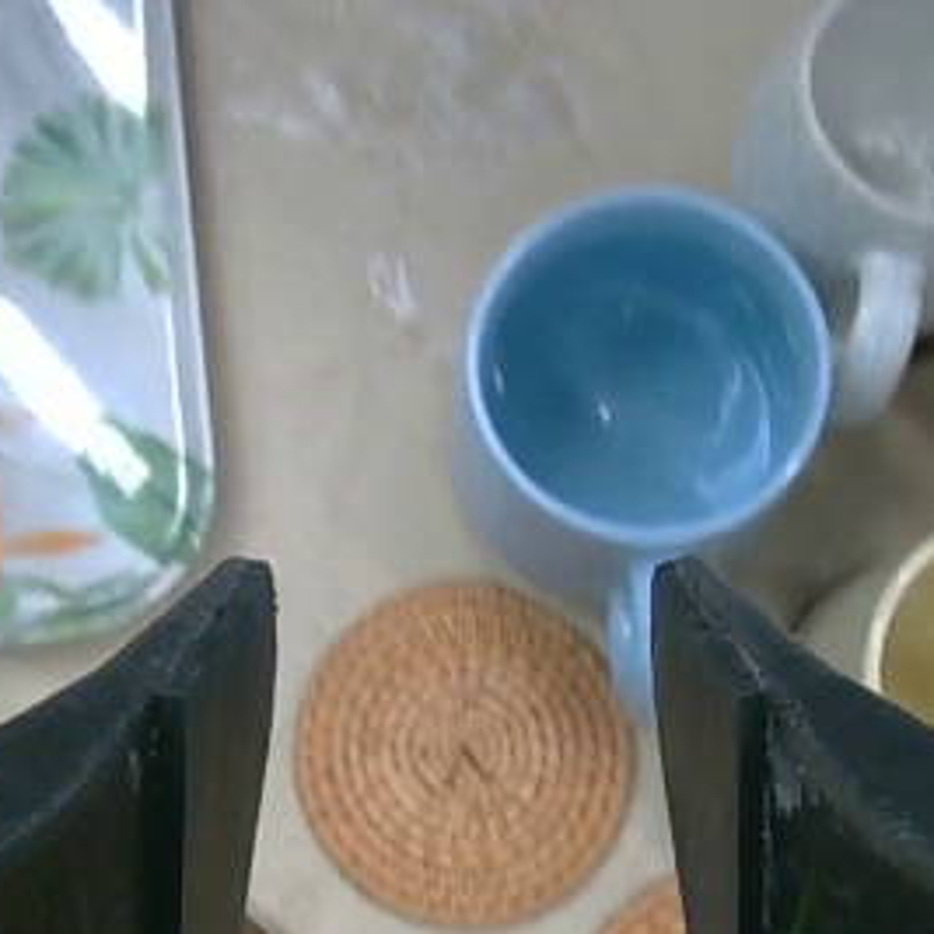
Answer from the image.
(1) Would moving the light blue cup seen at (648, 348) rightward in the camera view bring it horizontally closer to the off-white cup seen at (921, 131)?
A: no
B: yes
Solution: B: yes
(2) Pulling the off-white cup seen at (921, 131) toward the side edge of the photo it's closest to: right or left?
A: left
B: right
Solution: B: right
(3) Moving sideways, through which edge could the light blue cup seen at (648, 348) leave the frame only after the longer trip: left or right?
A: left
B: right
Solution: A: left
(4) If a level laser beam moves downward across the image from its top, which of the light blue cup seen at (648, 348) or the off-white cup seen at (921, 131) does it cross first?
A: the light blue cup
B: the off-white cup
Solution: B: the off-white cup
